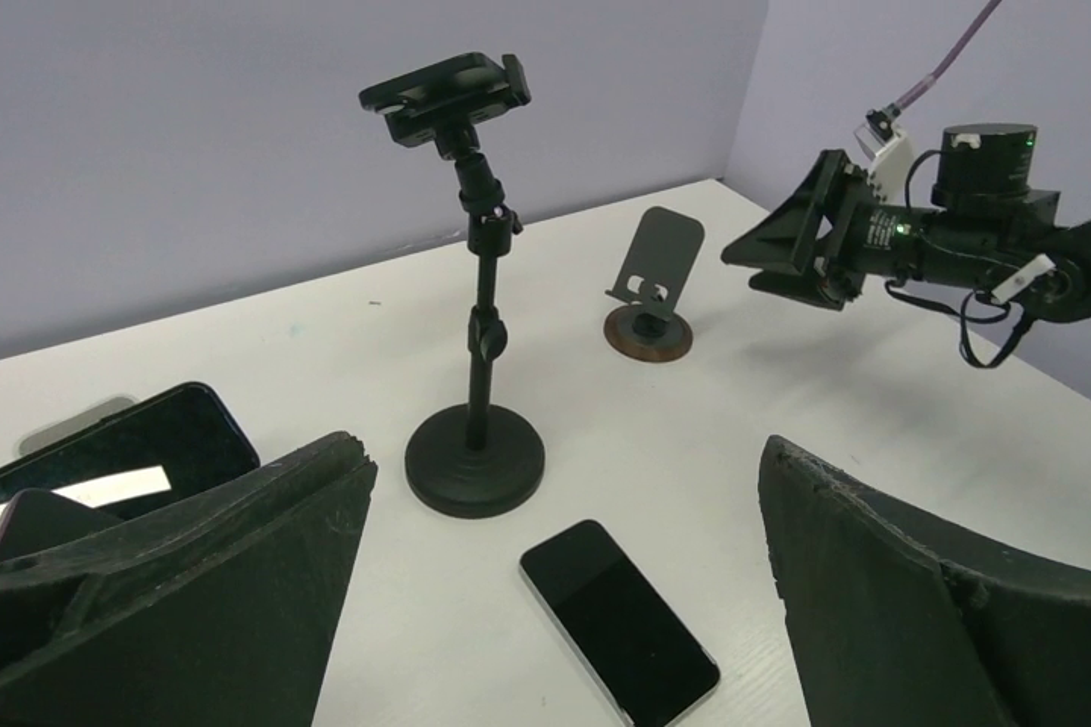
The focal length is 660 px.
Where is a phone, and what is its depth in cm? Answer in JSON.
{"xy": [650, 665], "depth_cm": 41.7}
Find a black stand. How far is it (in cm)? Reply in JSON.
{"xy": [476, 450], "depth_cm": 52.2}
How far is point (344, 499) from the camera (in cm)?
13.3
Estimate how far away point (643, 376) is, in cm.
64.0
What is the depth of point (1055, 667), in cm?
5.3
